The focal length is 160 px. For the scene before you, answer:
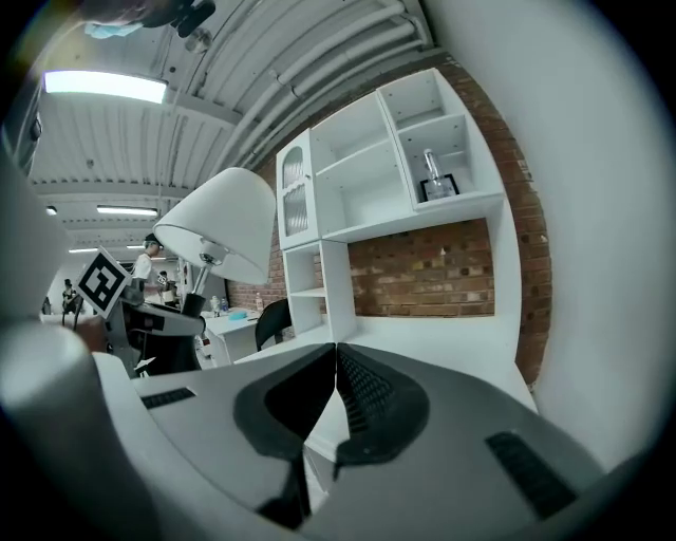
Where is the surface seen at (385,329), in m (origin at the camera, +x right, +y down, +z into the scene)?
(0.241, 0.318, 0.776)

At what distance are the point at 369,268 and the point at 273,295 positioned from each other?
1040 millimetres

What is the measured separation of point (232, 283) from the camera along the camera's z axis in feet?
7.06

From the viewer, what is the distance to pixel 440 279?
68.4 centimetres

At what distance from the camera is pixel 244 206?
0.21 m

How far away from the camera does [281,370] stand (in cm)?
6.6

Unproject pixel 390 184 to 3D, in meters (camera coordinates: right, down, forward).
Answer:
(0.262, -0.418, 0.730)

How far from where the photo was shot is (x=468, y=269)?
2.001 ft

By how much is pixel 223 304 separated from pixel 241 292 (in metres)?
0.30

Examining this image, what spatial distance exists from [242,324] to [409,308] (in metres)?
1.29

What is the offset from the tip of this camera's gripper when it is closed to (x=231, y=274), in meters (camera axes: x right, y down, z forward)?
(-0.224, -0.038, 0.203)

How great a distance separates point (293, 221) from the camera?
0.80 meters

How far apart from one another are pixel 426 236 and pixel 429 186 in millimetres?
233

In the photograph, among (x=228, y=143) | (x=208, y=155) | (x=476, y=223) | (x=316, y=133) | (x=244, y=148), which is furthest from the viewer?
(x=208, y=155)

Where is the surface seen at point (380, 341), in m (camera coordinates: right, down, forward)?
(0.196, 0.342, 0.683)

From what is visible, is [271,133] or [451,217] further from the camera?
[271,133]

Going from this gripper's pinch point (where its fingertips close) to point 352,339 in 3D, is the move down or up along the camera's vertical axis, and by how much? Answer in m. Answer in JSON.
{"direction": "down", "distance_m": 0.302}

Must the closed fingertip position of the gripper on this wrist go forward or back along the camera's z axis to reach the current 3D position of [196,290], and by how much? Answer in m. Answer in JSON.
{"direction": "forward", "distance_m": 0.101}

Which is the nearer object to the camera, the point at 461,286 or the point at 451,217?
the point at 451,217

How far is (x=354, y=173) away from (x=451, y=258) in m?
0.61

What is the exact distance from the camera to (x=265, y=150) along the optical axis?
1501 millimetres

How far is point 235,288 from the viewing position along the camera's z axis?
83.13 inches

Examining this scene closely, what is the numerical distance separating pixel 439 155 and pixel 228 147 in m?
1.88

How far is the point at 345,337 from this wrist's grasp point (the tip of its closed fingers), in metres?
0.73

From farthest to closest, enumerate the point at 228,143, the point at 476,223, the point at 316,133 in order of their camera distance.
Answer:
1. the point at 228,143
2. the point at 316,133
3. the point at 476,223

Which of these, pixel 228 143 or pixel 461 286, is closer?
pixel 461 286

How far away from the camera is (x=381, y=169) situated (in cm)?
68.5
